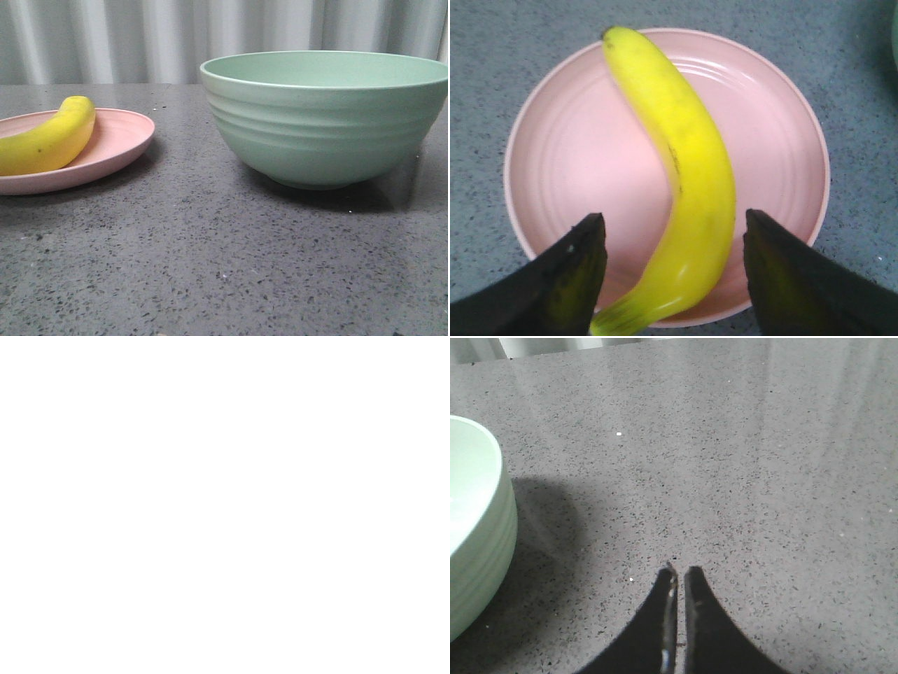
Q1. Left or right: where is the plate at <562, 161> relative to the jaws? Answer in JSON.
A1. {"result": "left"}

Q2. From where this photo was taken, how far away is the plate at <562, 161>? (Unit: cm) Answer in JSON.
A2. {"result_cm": 23.1}

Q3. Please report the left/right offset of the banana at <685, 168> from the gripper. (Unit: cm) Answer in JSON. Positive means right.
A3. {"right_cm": 0.8}

